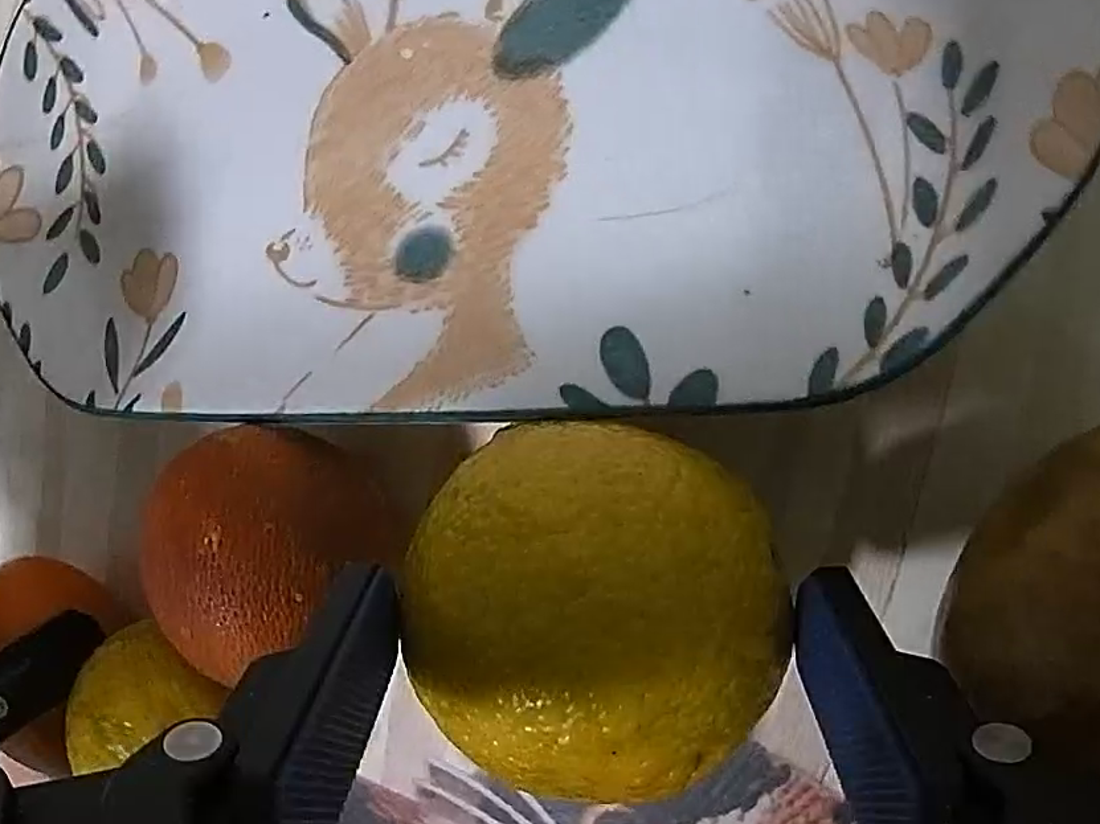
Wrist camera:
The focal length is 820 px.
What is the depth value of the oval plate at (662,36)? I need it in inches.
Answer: 5.8 inches
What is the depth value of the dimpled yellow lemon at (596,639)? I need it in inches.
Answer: 4.0 inches
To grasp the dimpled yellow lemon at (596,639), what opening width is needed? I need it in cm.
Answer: 5.4 centimeters
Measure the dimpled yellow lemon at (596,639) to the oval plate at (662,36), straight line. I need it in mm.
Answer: 109 millimeters
